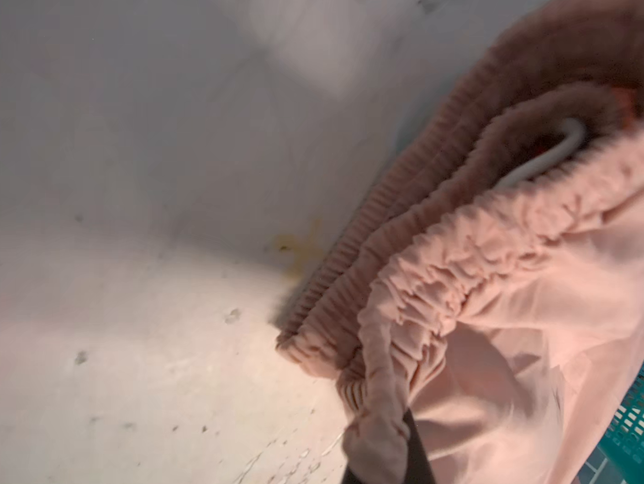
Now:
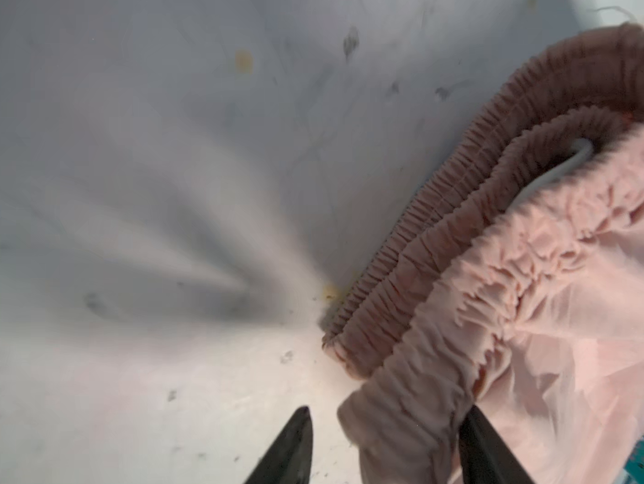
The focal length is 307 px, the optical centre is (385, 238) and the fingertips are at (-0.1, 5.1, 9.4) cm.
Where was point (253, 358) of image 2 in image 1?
[190, 316]
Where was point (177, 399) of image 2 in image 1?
[89, 362]
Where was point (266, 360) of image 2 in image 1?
[207, 318]
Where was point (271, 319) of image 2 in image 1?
[210, 271]
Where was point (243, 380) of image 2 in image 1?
[177, 340]
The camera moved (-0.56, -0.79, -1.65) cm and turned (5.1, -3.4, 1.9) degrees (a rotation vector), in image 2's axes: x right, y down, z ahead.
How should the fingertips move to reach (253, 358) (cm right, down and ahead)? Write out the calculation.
Same point in image 1: (190, 316)
Lens distortion: small
Without the rotation = (190, 316) rotated by (-5.1, 3.4, -1.9) degrees = (213, 349)
Parallax in x = 213 - 253 = -40 px
Pixels from centre = 213 - 385 = -172 px
Depth = (focal length * move right - pixels from centre * move ahead) / parallax = (307 * (-0.56) - (-172) * (-1.65)) / (-40) = (-171.92 - 283.8) / (-40) = -455.72 / (-40) = 11.4 cm
Right of the camera ~ -4.9 cm
Down from the camera ~ 4.1 cm
From the fingertips = (right, down, depth) - fingertips = (-4.9, 4.1, 11.4) - (-0.1, 5.1, 9.4) = (-4.8, -1.0, 2.0) cm
Is that point where the fingertips would close? no
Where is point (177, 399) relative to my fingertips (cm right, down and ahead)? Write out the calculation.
Same point in image 1: (89, 362)
Lens distortion: small
Without the rotation = (89, 362) rotated by (-5.1, 3.4, -1.9) degrees = (116, 397)
Parallax in x = 116 - 177 = -61 px
Pixels from centre = 116 - 385 = -269 px
Depth = (focal length * move right - pixels from centre * move ahead) / parallax = (307 * (-0.56) - (-269) * (-1.65)) / (-61) = (-171.92 - 443.85) / (-61) = -615.77 / (-61) = 10.1 cm
Right of the camera ~ -6.8 cm
Down from the camera ~ 4.9 cm
From the fingertips = (right, down, depth) - fingertips = (-6.8, 4.9, 10.1) - (-0.1, 5.1, 9.4) = (-6.7, -0.2, 0.7) cm
Is that point where the fingertips would close? no
